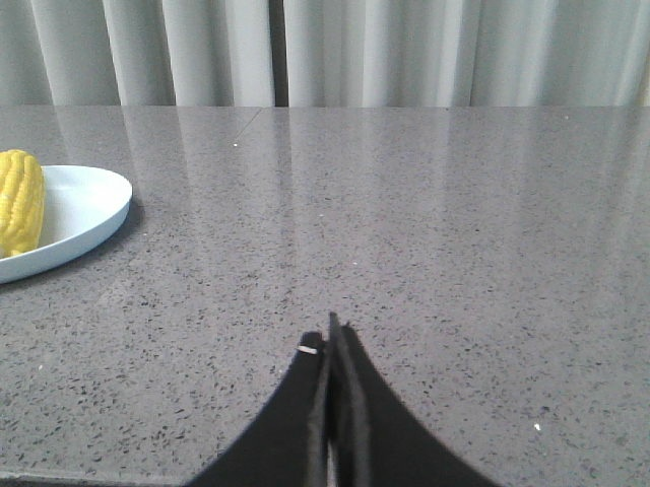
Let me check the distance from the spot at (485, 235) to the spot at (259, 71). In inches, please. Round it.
roughly 19 inches
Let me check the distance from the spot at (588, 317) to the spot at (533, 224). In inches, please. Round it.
roughly 5 inches
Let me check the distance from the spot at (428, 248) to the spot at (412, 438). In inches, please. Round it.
roughly 11 inches
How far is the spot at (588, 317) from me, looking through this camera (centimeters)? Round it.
roughly 27 centimeters
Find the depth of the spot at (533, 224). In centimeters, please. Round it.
roughly 37 centimeters
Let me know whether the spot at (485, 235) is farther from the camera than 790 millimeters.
no
